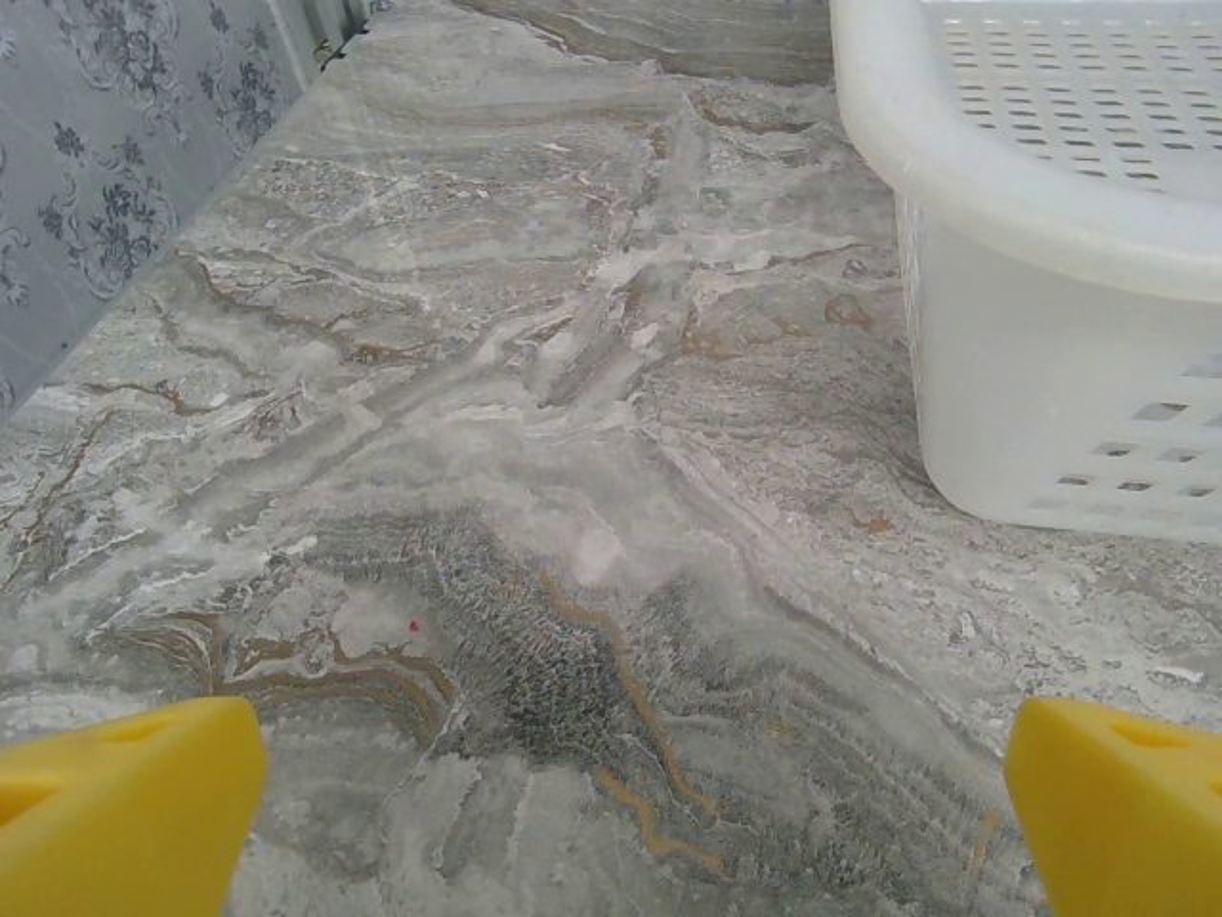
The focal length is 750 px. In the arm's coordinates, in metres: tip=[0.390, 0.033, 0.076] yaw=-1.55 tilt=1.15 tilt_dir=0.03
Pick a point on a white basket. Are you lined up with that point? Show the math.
White basket: at (1045, 134)
Where the gripper would land, going straight down: (644, 854)
Offset right in the picture ~ 0.149 m
Offset up in the picture ~ 0.228 m
Picture right, in the arm's axes = (cos(yaw), sin(yaw)) = (cos(-1.55), sin(-1.55)) = (0.021, -1.000)
Picture up, in the arm's axes = (-sin(yaw), cos(yaw)) = (1.000, 0.021)
Move = offset right * picture right + offset up * picture up = 0.149 * (0.021, -1.000) + 0.228 * (1.000, 0.021) = (0.231, -0.144) m
Goal = tip + move = (0.390, 0.033) + (0.231, -0.144) = (0.621, -0.111) m
Distance to move = sqrt(0.231**2 + (-0.144)**2) = 0.272 m
Lined up (within 0.02 m)? 0.272 >= 0.02, so no
